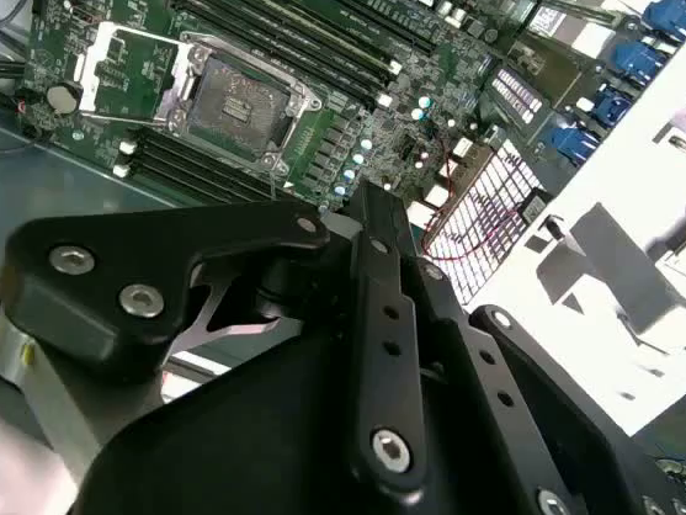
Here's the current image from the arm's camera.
How far is the spot at pixel 420,415 located from the spot at pixel 604,178 in m? Just the number.
0.170

distance from camera to the spot at pixel 339,84 in m? Just the number.
0.328

What depth does the camera see the spot at pixel 128,259 at in m? Just the number.
0.081

What is the depth value of the spot at pixel 604,178 in m? Just the number.
0.201

What's the camera's distance to the spot at pixel 420,415 in m? Just the number.
0.074

Depth reading at the spot at pixel 19,150 in m? Just the number.
0.337

Which is at less depth: the spot at pixel 473,171 or the spot at pixel 604,508?
spot at pixel 604,508

Measure the spot at pixel 339,84 to the spot at pixel 604,508, straight line. Give it in m. Just the number.
0.296

